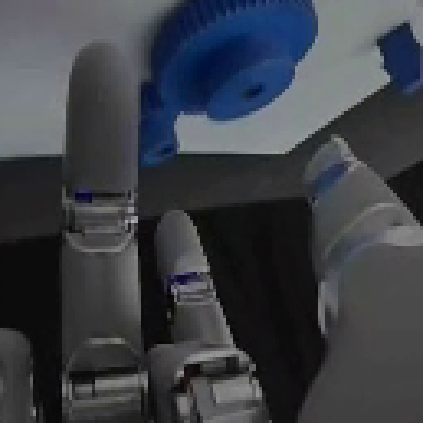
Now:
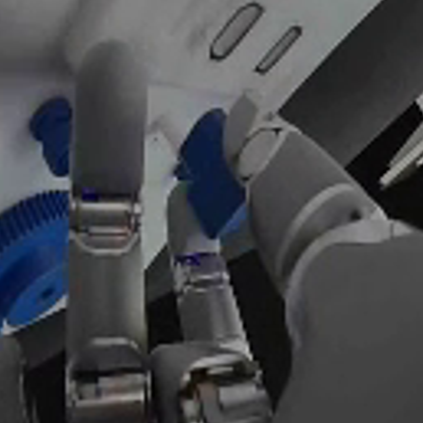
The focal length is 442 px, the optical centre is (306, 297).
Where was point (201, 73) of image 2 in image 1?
out of view
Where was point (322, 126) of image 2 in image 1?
out of view
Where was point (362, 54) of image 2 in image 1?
out of view
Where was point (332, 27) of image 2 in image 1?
out of view
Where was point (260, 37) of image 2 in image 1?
out of view
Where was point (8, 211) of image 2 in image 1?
out of view
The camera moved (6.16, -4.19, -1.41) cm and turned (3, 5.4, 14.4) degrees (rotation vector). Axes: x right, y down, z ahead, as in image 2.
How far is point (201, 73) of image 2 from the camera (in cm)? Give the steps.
Same point in image 1: out of view, so can't triangulate
Depth by eye ~ 15.2 cm
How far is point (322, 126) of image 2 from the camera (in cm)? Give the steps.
Same point in image 1: out of view, so can't triangulate
Depth by eye ~ 37.7 cm
